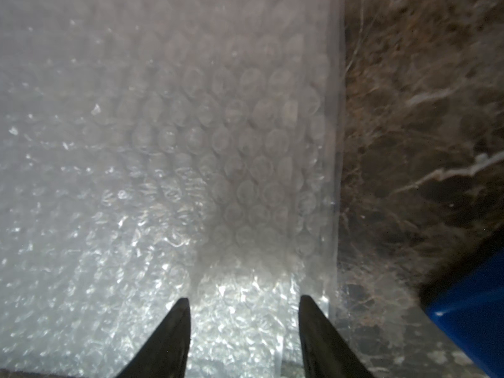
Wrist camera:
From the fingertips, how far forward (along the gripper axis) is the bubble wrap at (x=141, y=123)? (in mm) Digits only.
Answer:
30
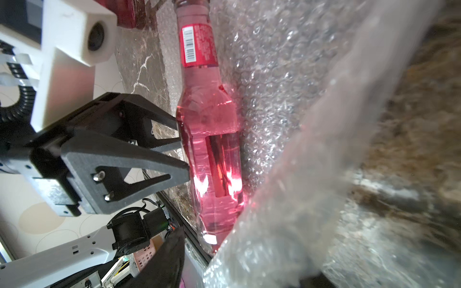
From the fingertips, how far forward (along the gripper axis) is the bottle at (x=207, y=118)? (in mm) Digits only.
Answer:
59
